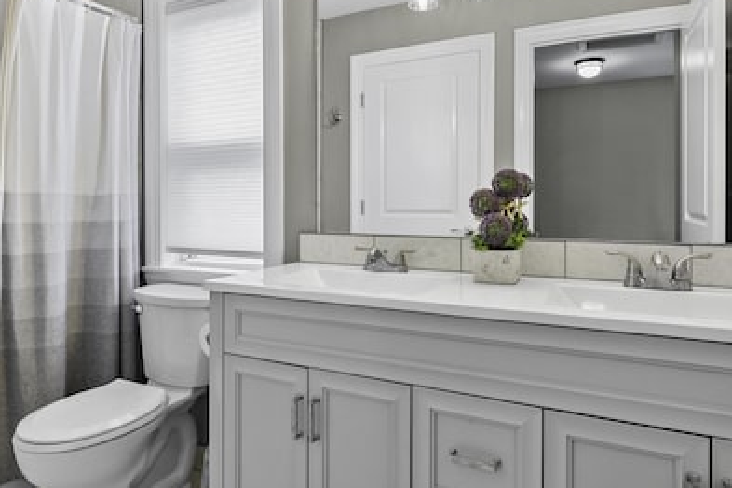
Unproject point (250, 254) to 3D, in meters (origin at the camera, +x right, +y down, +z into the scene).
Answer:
(-0.49, 0.03, 2.24)

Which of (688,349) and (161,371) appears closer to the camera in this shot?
(688,349)

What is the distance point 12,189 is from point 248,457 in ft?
4.14

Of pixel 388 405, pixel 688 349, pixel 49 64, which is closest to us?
pixel 688 349

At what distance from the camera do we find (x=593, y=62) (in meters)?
1.45

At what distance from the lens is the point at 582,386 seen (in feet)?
3.45

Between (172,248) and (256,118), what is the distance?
2.43ft

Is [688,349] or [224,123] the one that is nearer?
[688,349]

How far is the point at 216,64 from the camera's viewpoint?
2.20 metres

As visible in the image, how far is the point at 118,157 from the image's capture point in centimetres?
220

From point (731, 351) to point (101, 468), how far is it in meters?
1.68

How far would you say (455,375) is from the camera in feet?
3.87

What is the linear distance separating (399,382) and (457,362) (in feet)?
0.51

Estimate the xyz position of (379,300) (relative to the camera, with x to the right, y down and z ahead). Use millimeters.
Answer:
(32, 126, 1220)

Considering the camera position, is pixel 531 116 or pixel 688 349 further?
pixel 531 116

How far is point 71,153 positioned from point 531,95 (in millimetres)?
1734

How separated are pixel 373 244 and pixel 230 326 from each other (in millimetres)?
588

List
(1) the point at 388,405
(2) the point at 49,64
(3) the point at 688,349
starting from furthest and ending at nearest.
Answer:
(2) the point at 49,64, (1) the point at 388,405, (3) the point at 688,349

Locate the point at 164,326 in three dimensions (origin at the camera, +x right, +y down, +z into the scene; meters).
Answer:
(-0.78, 0.31, 2.08)

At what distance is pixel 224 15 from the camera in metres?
2.16

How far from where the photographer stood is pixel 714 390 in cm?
94

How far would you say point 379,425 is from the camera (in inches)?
50.5

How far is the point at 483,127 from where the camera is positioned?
63.1 inches
